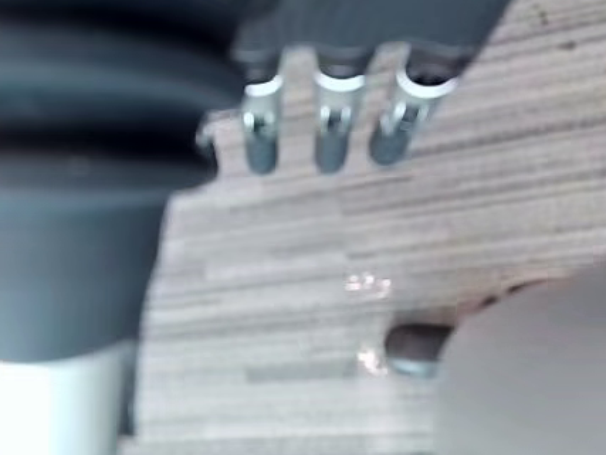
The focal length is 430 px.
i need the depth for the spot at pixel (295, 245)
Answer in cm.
The spot at pixel (295, 245) sits about 64.5 cm away.
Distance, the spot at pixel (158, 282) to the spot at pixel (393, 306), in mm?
I get 367 mm.
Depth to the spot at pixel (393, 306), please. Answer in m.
Somewhere near 0.592 m.
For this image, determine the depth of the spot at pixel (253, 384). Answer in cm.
That's 59.5 cm.
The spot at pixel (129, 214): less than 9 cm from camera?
Yes
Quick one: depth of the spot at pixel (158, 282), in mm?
671 mm, roughly.
